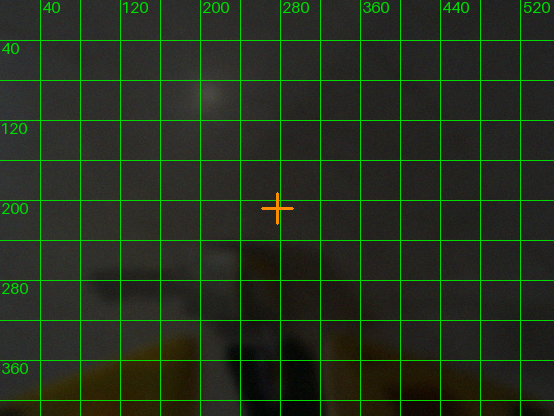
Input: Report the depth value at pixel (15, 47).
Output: Around 8.3 centimeters.
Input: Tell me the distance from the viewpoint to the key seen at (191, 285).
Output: Estimated at 10.5 centimeters.
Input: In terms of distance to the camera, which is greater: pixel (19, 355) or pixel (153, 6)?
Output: Pixel (19, 355), I'd say.
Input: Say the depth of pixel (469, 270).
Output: 8.2 centimeters.
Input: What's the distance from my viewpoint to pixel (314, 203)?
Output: Its depth is about 8.4 centimeters.
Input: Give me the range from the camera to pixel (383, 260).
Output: Close to 8.6 centimeters.
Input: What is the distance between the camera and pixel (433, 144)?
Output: I'd say 7.1 centimeters.
